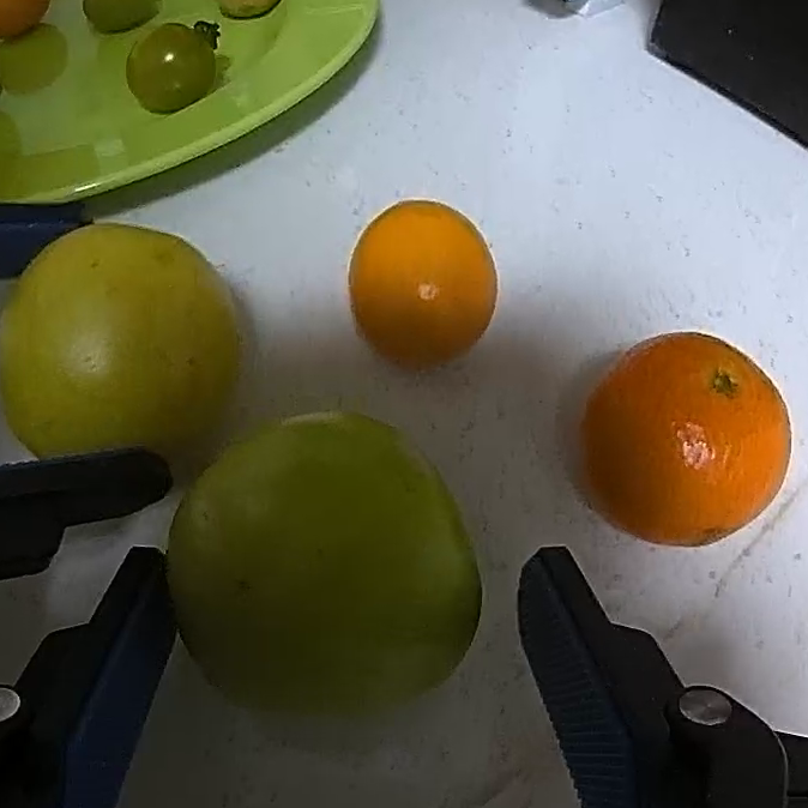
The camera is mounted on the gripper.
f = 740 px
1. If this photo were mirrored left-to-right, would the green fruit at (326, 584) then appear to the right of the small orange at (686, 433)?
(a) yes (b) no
a
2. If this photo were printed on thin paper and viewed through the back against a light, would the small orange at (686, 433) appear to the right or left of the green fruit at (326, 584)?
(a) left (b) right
a
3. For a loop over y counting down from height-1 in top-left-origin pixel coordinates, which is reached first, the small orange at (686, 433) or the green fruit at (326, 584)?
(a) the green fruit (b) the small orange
a
